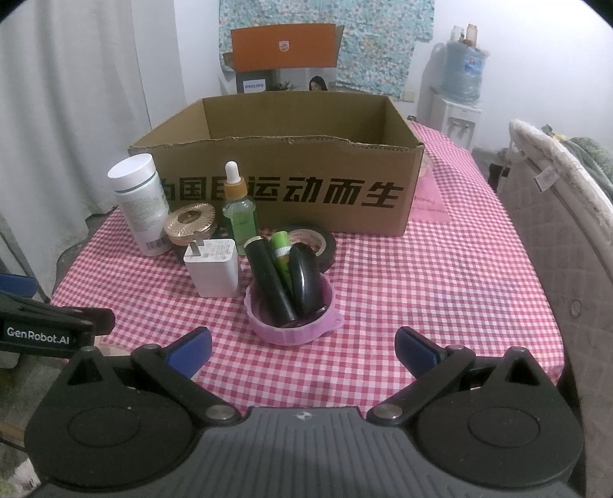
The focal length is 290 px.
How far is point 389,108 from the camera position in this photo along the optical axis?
0.374 metres

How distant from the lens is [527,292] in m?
0.251

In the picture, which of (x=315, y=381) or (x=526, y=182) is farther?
(x=526, y=182)

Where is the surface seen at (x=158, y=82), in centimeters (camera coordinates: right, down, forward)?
(-79.3, -97.5, 118.6)

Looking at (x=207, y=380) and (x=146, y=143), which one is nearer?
(x=207, y=380)

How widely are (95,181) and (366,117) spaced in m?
1.308

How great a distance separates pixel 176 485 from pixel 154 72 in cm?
172.6

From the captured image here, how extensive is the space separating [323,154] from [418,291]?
157 mm

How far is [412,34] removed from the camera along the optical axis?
130.9cm

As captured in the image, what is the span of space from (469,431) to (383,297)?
0.710ft

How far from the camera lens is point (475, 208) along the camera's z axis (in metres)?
0.358

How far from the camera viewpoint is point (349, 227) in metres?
0.315

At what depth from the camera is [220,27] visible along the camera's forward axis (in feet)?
4.547

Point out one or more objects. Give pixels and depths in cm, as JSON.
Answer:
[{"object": "tape roll", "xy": [320, 239], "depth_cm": 29.9}, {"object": "pink cup", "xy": [290, 326], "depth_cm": 21.6}, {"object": "brown jar", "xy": [190, 226], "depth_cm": 26.7}, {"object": "cardboard box", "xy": [290, 184], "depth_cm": 28.1}, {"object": "dropper bottle", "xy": [238, 208], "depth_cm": 26.4}, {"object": "white charger", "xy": [212, 270], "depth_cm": 23.5}]

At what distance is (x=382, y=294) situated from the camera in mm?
258

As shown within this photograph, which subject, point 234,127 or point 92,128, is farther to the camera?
point 92,128

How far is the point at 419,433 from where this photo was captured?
0.152 ft

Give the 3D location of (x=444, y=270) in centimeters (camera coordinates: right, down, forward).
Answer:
(14.6, 1.0, 27.6)
